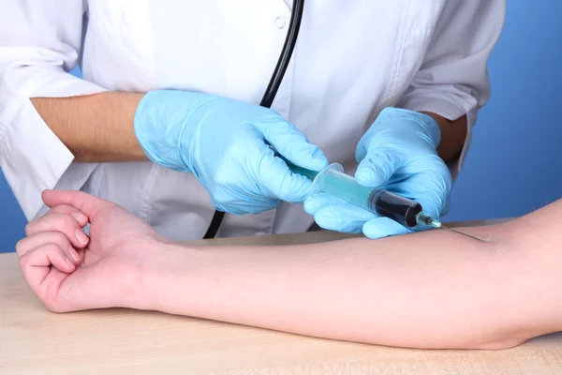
[request] How far into the scene is the needle at (440, 226), counting from the camera? Reply in plain English.
[reply] The camera is separated from the needle at (440, 226) by 717 millimetres.
[request] How far into the scene is point (55, 63), counting from the camera? Reply in plain English.
[reply] The camera is separated from point (55, 63) by 896 millimetres.
[request] How far into the scene is the blue latex glove at (226, 148), counting from the camera? Reply in plain English.
[reply] The camera is separated from the blue latex glove at (226, 148) by 790 millimetres.
